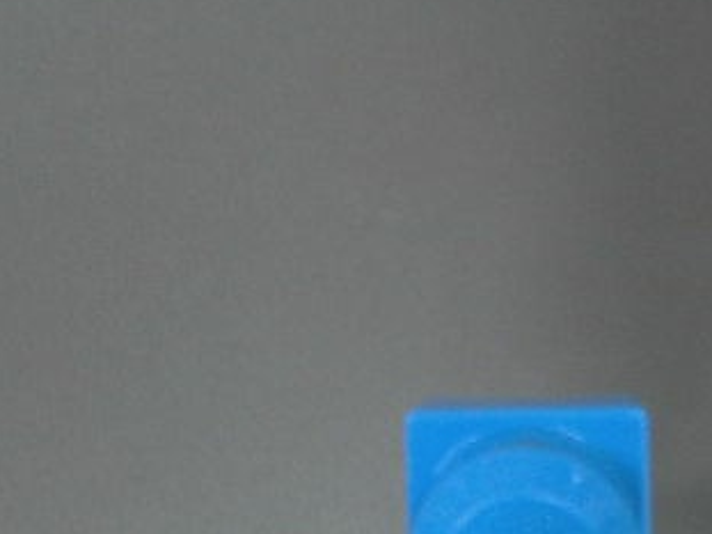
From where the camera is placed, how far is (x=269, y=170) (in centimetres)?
21.7

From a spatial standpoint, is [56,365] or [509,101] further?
[56,365]

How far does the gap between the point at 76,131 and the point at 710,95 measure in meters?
0.126

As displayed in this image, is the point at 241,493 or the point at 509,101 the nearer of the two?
the point at 509,101

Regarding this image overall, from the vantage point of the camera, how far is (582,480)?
0.114m

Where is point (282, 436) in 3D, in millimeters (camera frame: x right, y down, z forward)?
(-16, 36, 229)

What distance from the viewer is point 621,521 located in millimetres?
112

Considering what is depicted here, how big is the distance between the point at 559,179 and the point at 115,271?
9.5 centimetres

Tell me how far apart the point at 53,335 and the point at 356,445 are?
70 millimetres

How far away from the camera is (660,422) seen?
0.206 metres

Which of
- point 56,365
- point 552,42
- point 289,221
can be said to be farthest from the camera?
point 56,365

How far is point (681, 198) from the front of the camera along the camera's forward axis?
0.197 m

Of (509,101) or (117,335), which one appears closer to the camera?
(509,101)

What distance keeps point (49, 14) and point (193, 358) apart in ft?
0.244

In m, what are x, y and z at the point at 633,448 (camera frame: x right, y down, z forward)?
(0.033, 0.021, 0.122)

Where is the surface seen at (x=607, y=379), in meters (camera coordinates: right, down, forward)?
(0.050, 0.022, 0.207)

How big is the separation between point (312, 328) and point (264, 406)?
21 millimetres

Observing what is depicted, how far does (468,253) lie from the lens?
210 mm

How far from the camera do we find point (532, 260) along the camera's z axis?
0.207 m

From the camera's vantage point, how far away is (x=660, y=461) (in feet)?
0.680

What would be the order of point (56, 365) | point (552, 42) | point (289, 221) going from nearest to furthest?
point (552, 42) → point (289, 221) → point (56, 365)

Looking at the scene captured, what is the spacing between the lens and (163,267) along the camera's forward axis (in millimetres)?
228

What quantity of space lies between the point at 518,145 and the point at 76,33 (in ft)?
0.297
